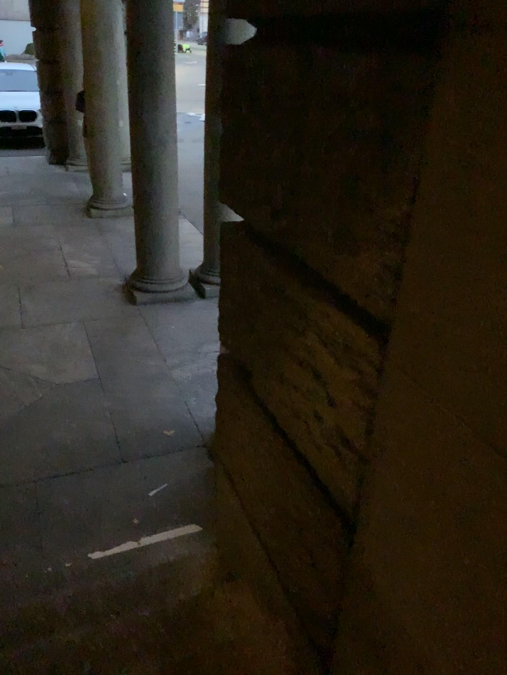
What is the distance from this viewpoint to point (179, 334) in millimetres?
4723

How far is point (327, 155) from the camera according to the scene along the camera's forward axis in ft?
3.77

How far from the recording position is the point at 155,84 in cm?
472

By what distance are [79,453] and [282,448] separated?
2137 mm

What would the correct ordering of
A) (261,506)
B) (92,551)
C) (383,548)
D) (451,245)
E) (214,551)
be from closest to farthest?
(451,245) → (383,548) → (261,506) → (214,551) → (92,551)

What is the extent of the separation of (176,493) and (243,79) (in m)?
2.25

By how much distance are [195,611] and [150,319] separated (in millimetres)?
3291

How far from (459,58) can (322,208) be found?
0.49m

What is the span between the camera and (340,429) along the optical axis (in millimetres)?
1253

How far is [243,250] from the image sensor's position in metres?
1.70

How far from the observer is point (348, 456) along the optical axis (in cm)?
123

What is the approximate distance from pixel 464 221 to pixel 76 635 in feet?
5.96

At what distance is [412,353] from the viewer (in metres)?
0.91

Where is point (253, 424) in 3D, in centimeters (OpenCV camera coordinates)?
(0, 30, 178)

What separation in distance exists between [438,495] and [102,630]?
146cm

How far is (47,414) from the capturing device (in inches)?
145

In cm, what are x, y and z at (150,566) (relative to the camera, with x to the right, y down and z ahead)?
(-43, 99, 234)

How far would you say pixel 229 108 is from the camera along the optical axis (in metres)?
1.60

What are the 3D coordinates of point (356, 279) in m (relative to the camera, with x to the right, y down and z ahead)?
(0.21, -0.10, 1.11)

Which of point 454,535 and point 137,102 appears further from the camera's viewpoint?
point 137,102

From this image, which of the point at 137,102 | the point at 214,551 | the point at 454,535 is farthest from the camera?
the point at 137,102

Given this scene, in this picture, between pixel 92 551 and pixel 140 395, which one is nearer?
pixel 92 551

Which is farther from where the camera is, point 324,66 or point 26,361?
point 26,361
